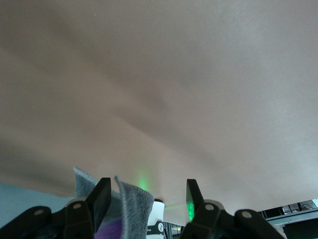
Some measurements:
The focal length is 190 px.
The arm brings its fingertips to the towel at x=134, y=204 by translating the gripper 0.014m left, 0.016m down and 0.013m forward.
